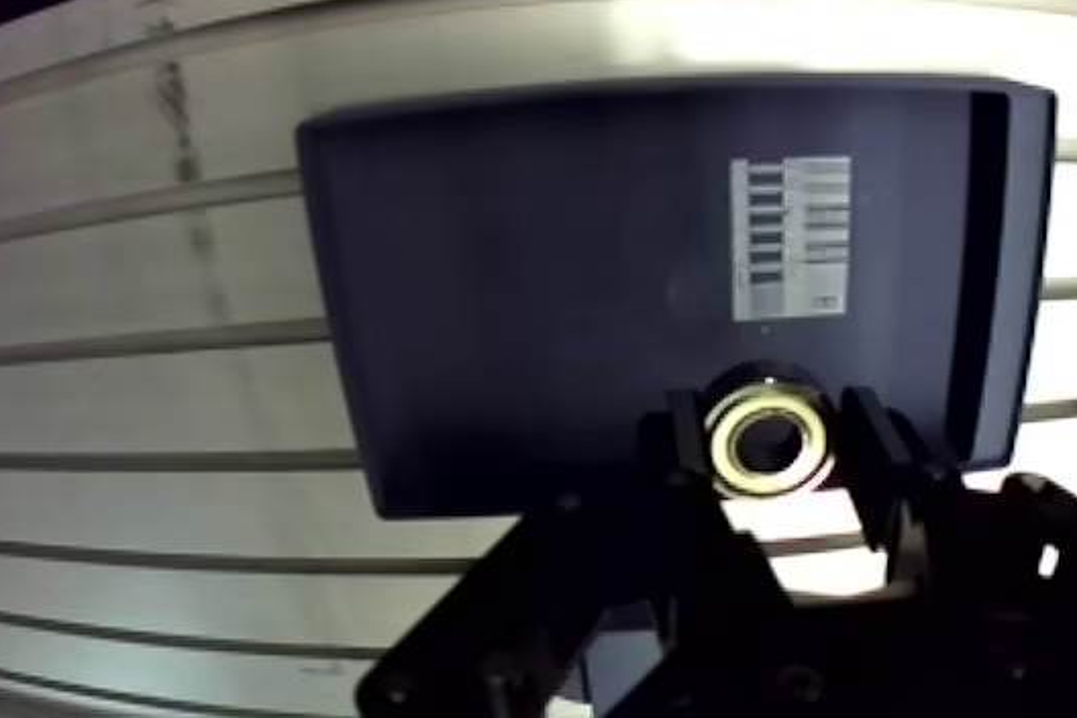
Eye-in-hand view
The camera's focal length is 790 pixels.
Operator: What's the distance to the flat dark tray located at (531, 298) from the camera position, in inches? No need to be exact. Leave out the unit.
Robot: 9
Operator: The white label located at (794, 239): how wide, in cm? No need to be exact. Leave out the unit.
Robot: 4
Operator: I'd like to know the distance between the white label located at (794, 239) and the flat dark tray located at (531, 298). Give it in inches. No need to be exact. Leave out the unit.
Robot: 3
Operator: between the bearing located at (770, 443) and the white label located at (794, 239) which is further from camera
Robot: white label
